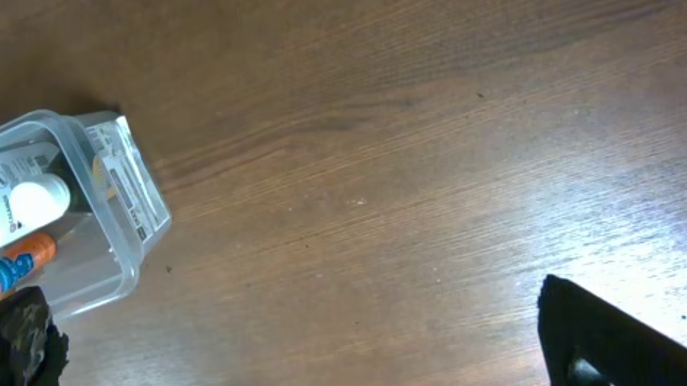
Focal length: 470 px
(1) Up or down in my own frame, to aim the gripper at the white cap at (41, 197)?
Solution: Down
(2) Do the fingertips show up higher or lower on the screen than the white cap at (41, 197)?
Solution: Lower
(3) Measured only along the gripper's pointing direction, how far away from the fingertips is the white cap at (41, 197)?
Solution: 0.173 metres
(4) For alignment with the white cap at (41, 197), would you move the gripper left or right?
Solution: Left
